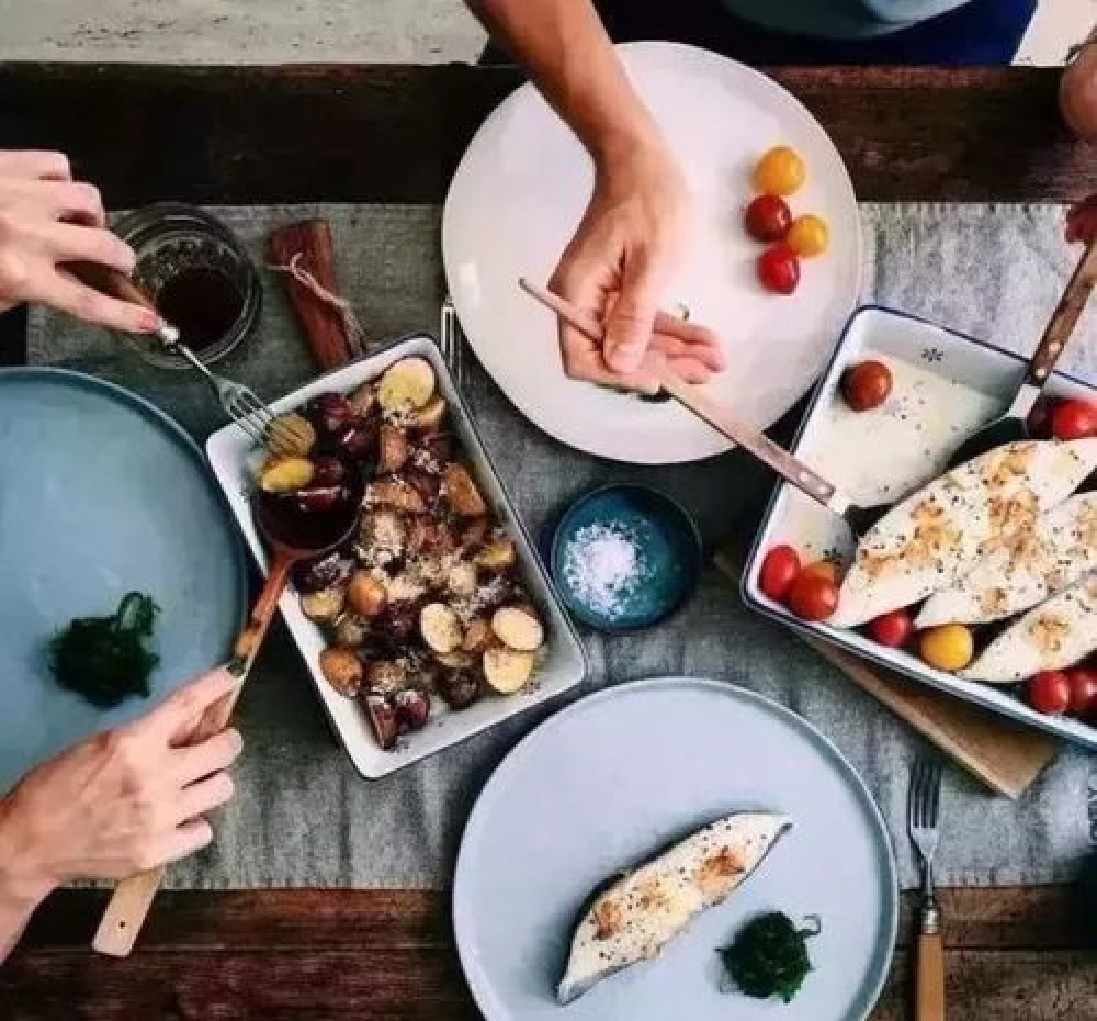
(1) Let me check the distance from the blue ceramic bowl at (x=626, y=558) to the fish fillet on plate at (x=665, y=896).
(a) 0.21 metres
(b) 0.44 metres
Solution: (a) 0.21 metres
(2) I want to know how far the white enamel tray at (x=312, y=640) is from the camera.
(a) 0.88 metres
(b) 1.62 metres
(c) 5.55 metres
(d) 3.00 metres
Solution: (b) 1.62 metres
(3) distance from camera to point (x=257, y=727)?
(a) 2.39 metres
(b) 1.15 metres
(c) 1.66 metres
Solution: (c) 1.66 metres
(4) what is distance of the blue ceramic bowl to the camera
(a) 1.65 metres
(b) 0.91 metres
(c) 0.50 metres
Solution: (a) 1.65 metres
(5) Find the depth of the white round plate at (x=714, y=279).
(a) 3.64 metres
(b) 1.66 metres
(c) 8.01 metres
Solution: (b) 1.66 metres
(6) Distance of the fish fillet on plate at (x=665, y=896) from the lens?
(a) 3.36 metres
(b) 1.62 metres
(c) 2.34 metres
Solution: (b) 1.62 metres
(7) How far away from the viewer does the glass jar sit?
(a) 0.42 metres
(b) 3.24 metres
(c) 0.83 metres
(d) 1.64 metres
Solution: (d) 1.64 metres
